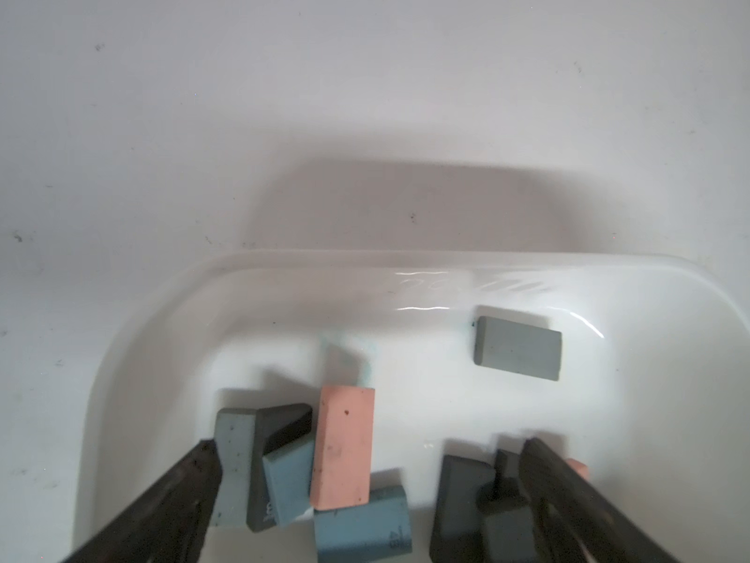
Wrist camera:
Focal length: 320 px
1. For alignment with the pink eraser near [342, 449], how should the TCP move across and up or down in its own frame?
0.010 metres to the left, 0.036 metres down
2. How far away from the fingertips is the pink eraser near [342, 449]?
approx 0.047 metres
